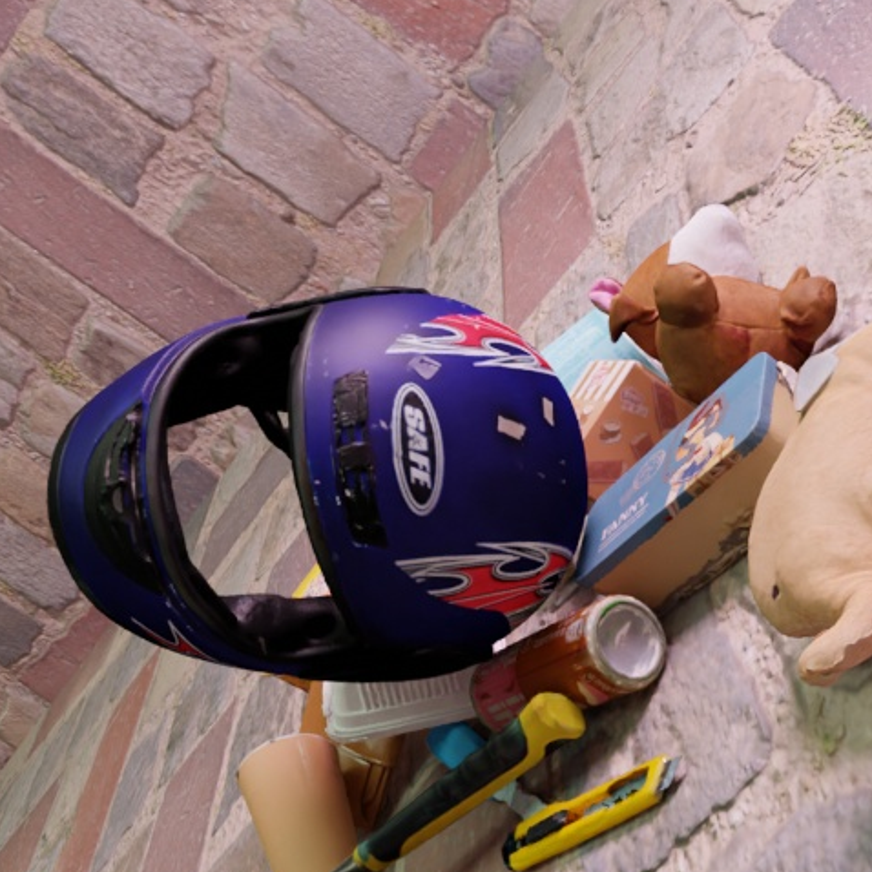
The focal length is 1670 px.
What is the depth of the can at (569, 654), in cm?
103.4
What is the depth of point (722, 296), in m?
1.045
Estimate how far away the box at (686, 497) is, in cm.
100.7
